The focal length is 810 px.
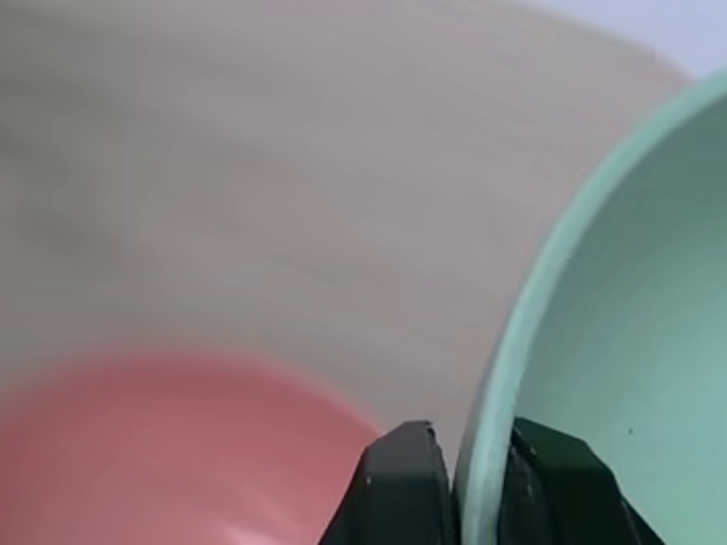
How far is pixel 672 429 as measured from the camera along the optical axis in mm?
118

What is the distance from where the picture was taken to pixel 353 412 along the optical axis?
0.273 metres

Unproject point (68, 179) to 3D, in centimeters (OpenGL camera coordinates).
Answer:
(-12.1, 3.8, -33.9)

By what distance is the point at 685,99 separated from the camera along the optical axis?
0.276ft

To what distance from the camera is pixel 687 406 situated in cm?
12.0

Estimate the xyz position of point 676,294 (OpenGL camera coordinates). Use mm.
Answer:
(45, -3, -115)

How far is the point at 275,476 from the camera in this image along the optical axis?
0.251 m

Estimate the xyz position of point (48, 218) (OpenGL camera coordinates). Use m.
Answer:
(-0.121, 0.020, -0.316)

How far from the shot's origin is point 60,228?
31.4cm

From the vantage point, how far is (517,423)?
3.17 inches

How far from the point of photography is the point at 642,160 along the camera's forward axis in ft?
0.272

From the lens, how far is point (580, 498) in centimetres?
6.9
